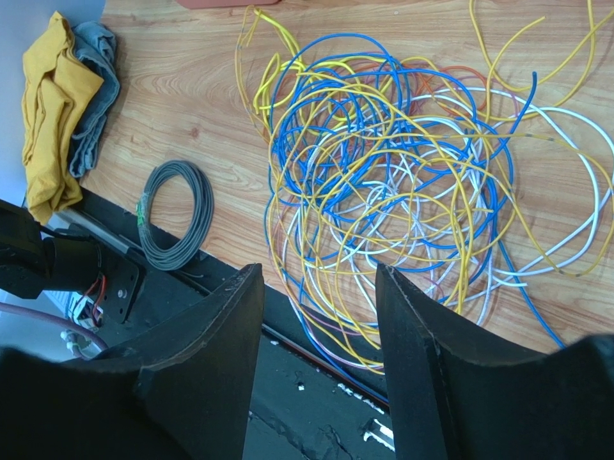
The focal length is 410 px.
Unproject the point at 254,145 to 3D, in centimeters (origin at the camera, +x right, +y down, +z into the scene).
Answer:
(-5.2, -8.2, 40.6)

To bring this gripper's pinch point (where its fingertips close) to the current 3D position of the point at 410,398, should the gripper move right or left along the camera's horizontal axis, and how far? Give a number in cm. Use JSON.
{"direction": "right", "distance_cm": 2.0}

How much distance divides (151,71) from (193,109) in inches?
4.87

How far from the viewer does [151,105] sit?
534mm

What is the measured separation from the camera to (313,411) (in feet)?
1.033

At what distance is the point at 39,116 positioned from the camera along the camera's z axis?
59.4cm

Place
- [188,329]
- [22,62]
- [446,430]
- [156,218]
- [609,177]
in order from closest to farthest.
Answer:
[446,430], [188,329], [609,177], [156,218], [22,62]

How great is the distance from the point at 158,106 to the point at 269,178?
0.232 m

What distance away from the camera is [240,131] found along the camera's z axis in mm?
422

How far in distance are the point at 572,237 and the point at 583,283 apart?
0.027 meters

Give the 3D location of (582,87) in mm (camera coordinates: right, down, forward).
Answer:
(167, -86, 242)

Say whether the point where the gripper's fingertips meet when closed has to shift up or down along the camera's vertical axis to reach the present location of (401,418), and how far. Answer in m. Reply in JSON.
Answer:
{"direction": "down", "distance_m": 0.031}

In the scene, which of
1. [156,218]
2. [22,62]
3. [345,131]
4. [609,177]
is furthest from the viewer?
[22,62]

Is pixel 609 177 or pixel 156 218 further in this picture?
pixel 156 218

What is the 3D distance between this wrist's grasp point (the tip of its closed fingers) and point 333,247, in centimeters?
18.0

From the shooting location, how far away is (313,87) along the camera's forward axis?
0.354m

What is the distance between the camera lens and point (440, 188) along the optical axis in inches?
11.11

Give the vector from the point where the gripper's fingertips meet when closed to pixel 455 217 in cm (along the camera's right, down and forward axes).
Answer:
(9.0, -2.4, 10.8)

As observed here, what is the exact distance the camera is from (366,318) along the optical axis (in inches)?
11.91

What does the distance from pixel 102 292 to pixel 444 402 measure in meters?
0.512

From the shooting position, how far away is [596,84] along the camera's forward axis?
238 mm

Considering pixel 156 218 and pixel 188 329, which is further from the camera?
pixel 156 218

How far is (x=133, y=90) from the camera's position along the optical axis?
57.0 cm

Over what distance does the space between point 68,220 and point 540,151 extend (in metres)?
0.619

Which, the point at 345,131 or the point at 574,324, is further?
the point at 345,131

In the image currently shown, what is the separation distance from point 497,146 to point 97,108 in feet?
1.730

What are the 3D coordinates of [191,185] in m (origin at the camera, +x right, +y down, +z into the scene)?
(-0.122, -0.047, 0.440)
